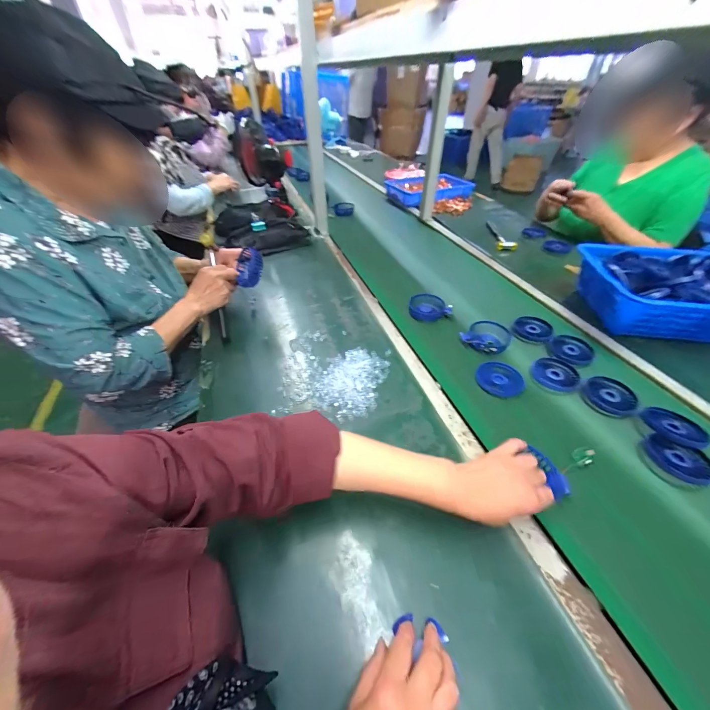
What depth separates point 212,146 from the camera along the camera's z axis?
177.8 centimetres

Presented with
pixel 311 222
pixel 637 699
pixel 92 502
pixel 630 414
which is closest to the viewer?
pixel 92 502

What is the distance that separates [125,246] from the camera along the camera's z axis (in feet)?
2.006

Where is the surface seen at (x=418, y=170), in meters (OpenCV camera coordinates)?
(0.335, -0.972, 1.581)

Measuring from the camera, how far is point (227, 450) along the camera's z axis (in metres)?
0.300

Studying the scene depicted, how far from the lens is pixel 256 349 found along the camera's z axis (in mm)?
690

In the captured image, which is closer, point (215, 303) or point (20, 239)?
point (20, 239)

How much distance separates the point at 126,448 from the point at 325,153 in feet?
8.052

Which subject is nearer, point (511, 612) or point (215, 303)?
point (511, 612)

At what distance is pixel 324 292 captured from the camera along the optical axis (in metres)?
0.822

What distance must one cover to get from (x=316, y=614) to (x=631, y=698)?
32.5 centimetres

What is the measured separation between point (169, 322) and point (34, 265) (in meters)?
0.201

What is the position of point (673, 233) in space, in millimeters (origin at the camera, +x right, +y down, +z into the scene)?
(989, -378, 932)

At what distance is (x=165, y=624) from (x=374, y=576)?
23.7cm

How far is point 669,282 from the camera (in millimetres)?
655

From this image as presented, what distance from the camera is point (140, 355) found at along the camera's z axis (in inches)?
21.54

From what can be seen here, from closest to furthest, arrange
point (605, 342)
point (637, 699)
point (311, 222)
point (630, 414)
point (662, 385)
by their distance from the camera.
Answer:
point (637, 699), point (630, 414), point (662, 385), point (605, 342), point (311, 222)

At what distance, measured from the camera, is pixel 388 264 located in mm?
1005

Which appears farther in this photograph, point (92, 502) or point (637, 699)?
point (637, 699)

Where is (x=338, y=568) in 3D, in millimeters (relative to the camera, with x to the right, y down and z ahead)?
(-21, 270, 380)

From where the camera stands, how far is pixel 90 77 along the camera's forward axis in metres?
0.416

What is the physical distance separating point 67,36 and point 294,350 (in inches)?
21.67

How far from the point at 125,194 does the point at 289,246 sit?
0.567m
